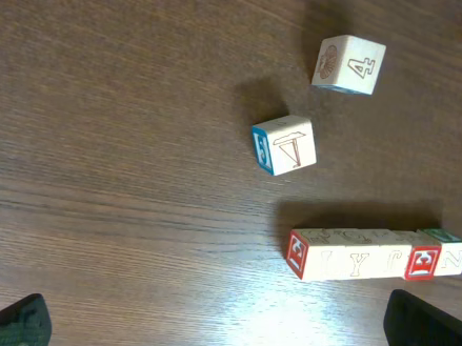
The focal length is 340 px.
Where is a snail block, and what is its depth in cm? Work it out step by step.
Location: (350, 56)
Edge pixels: (319, 57), (378, 72)
Span in pixels = √((378 - 319)² + (72 - 57)²) = 61 px
Actual span ≈ 3.8 cm
Distance from the camera = focal length × actual span / span in pixels = 340 × 3.8 / 61 = 21.2 cm
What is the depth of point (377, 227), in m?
0.292
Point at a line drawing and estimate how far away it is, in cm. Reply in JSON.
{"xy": [285, 142], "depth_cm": 21.5}
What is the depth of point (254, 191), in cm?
25.4
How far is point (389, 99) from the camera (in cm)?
25.7
